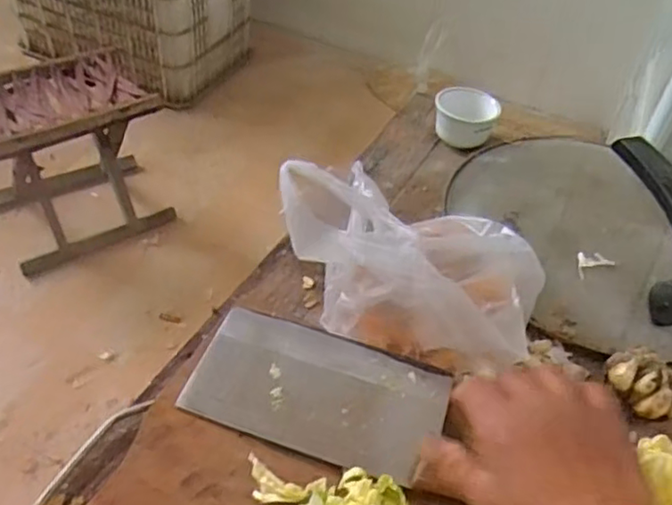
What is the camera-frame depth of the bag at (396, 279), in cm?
52.7
